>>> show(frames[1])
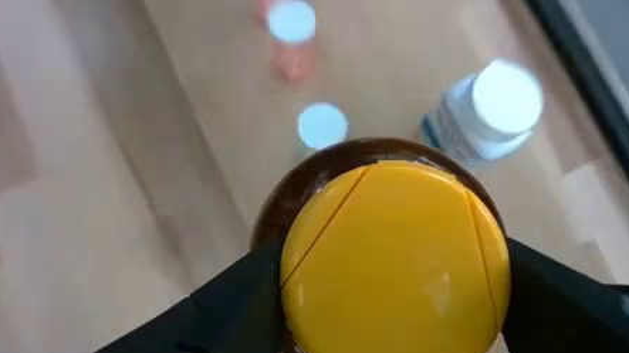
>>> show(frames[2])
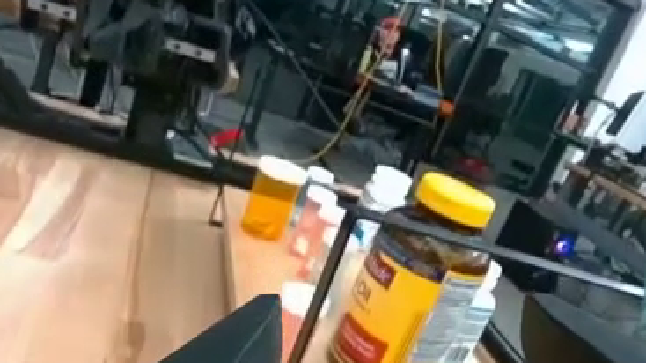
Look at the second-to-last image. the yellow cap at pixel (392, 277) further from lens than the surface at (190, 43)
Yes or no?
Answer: no
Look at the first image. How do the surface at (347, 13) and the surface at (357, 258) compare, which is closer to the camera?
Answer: the surface at (357, 258)
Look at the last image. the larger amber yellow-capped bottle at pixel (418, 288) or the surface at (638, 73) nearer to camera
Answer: the larger amber yellow-capped bottle at pixel (418, 288)
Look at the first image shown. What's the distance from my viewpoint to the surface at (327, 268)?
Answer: about 90 millimeters
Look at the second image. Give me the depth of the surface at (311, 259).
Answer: about 478 millimeters
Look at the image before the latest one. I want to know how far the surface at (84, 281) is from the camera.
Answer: about 330 millimeters
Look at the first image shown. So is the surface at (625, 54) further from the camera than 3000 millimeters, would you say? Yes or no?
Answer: no
